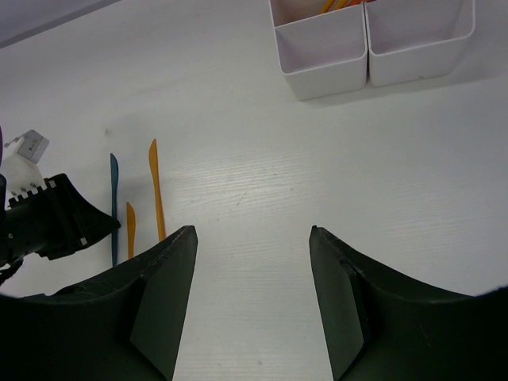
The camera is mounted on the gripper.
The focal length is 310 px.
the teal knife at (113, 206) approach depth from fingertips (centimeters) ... 21.5
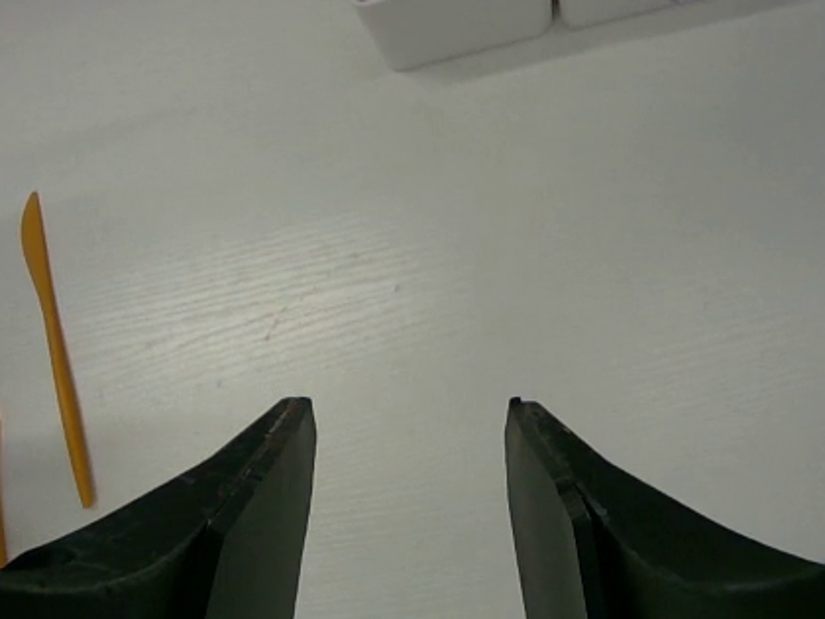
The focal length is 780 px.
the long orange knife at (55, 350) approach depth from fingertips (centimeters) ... 18.2
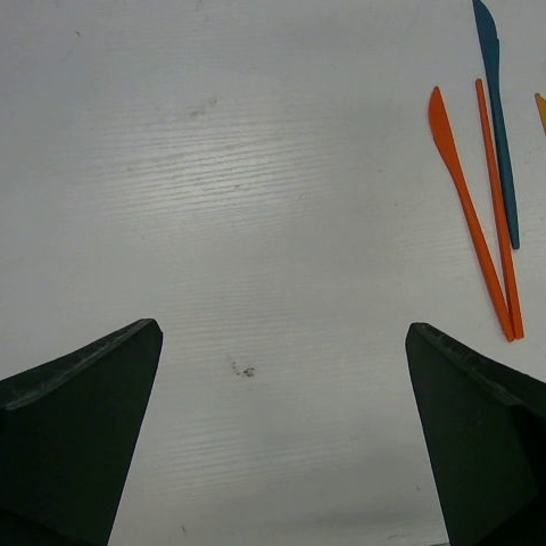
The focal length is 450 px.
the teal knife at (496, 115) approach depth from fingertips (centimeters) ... 20.8
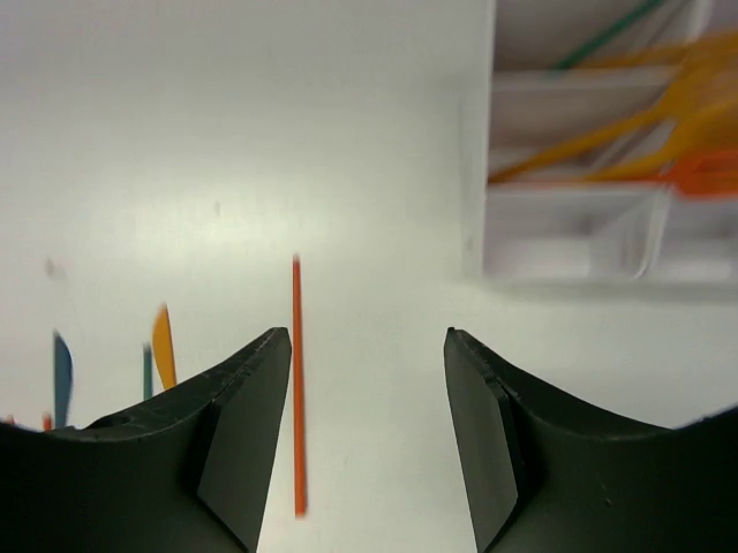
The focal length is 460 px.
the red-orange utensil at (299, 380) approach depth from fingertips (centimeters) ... 7.7
